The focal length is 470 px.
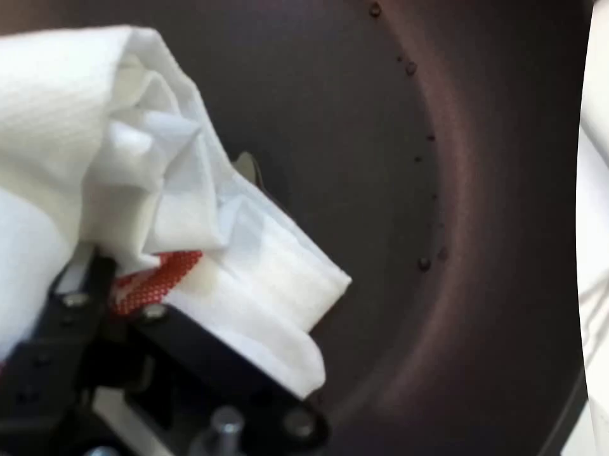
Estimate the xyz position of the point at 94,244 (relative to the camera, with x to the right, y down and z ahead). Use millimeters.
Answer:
(-60, 5, 137)

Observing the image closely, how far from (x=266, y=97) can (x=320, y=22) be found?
37 millimetres

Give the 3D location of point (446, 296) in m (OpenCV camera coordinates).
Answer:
(0.044, 0.021, 0.140)

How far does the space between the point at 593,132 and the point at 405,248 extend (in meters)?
0.08

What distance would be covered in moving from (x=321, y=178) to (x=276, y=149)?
0.88 inches

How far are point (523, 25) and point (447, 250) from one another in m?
0.09

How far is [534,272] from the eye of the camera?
17.7 cm

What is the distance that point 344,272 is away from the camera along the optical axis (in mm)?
188

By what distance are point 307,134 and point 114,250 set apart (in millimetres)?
90

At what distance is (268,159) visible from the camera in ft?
0.64

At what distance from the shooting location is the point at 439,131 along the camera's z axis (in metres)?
0.18

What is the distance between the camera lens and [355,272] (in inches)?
7.46

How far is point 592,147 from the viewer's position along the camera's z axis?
0.17m

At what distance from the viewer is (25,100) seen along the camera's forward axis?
4.37 inches

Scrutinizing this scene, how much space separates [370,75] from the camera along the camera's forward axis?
7.30 inches

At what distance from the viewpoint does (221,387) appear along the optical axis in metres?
0.09

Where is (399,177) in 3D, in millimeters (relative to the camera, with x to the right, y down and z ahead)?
(38, -20, 186)

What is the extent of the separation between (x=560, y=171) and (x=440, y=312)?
0.08 meters
